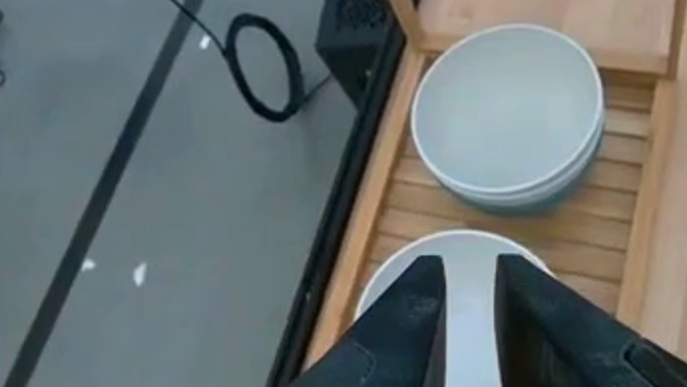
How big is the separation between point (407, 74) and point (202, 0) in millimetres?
1577

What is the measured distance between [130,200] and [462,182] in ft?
4.88

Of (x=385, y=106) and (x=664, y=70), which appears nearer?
(x=664, y=70)

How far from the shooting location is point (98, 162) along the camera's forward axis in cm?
193.1

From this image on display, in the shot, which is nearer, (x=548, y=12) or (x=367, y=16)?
(x=548, y=12)

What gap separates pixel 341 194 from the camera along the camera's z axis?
615mm

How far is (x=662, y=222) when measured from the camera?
0.51 m

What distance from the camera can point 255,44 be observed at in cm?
180.6

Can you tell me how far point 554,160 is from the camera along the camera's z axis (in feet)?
1.66

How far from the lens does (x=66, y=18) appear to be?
2254 mm

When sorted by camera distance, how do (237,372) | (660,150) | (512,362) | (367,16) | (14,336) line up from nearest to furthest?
(512,362) → (660,150) → (367,16) → (237,372) → (14,336)

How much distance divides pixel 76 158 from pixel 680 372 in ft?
6.79

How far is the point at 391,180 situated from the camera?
0.61 meters

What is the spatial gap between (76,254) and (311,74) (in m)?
0.79

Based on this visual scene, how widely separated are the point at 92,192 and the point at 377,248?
1.49 meters

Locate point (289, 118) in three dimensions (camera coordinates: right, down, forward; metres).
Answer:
(-0.137, -0.200, 1.741)

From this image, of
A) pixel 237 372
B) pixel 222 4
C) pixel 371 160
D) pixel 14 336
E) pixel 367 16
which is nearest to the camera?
pixel 371 160

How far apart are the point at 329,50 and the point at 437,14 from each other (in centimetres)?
42.0

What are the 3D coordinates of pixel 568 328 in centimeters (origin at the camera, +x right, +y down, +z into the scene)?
(2.7, 1.6, 7.5)

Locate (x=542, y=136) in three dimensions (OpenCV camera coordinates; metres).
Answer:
(0.166, -0.047, 0.520)

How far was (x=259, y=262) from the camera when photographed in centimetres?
160.3

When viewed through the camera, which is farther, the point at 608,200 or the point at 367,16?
the point at 367,16

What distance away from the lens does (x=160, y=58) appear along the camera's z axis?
2019 millimetres
